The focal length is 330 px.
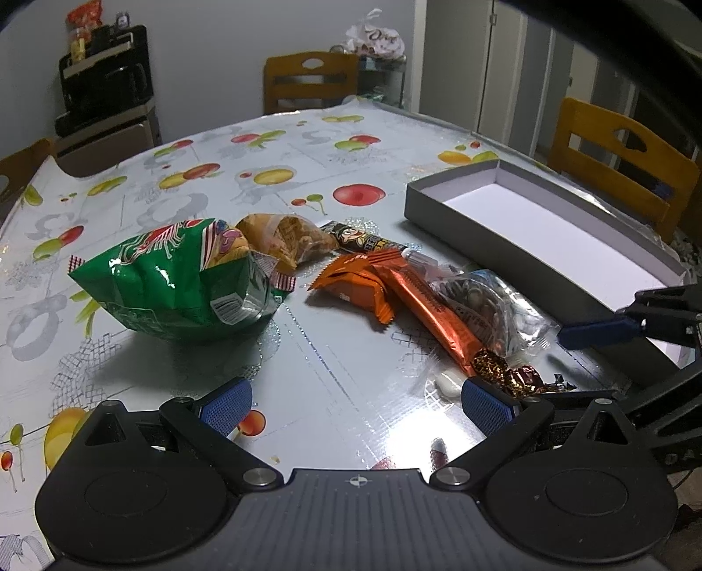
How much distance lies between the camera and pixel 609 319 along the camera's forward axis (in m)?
0.172

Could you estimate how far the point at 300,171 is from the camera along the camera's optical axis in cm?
42.2

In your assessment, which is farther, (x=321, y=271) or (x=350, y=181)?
(x=350, y=181)

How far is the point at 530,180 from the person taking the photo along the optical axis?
0.371m

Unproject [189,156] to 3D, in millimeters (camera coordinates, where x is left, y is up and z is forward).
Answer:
(310, 262, 497)

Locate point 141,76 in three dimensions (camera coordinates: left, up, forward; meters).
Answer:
(0.835, 0.856, 0.820)

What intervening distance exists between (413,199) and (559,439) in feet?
0.868

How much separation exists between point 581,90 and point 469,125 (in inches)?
57.98

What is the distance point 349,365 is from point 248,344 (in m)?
0.071

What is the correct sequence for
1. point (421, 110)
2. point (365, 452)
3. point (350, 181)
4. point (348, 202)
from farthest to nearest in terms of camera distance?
1. point (421, 110)
2. point (350, 181)
3. point (348, 202)
4. point (365, 452)

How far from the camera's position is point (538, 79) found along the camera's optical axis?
1.823 meters

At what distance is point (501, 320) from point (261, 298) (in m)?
0.150

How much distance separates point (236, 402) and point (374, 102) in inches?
29.97

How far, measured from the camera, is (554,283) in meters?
0.221

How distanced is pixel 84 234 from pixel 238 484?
0.465 metres

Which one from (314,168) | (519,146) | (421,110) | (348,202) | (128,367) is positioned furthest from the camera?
(421,110)

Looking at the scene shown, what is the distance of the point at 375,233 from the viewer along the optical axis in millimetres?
313

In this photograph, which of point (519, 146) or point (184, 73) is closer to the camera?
point (184, 73)

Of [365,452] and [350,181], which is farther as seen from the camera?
[350,181]

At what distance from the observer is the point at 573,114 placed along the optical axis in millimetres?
627

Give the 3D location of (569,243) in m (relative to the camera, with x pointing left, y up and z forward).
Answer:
(-0.238, 0.065, 0.314)

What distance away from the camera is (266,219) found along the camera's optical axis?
23.3cm

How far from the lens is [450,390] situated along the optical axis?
185mm
